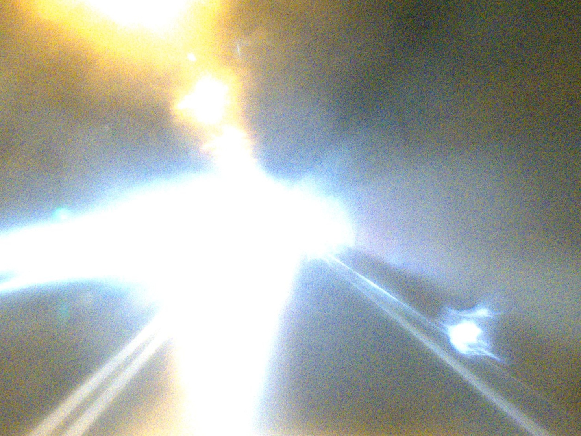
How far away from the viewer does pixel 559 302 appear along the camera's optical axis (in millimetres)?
7806

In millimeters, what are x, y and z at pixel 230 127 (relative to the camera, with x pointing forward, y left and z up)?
(25989, 2458, 3540)

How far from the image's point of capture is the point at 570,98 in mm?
7713

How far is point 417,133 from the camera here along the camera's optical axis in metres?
14.8

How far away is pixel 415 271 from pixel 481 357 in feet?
27.8

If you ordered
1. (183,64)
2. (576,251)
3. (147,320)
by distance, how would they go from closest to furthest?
(576,251)
(147,320)
(183,64)

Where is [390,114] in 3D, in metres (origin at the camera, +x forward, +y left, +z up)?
(17.33, -2.73, 2.69)

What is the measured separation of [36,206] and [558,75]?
15.0m

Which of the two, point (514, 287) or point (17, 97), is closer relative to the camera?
point (514, 287)

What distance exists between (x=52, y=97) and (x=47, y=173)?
2.68m

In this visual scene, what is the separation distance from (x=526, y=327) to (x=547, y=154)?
7.29ft

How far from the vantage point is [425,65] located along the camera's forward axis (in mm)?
13191

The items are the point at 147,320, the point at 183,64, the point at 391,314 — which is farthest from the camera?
the point at 183,64

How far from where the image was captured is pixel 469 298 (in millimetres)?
10739

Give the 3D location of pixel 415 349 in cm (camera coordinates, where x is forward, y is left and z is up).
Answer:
(776, -152, -152)

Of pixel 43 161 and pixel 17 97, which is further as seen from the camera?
pixel 43 161

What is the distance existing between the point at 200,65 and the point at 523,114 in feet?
27.3

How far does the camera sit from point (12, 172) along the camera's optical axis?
1665cm

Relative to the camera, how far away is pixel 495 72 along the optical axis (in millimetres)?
9983

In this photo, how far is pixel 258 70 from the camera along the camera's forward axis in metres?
16.2

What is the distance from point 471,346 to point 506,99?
4.27m

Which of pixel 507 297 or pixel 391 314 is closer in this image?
pixel 507 297

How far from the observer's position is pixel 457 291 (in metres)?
11.6
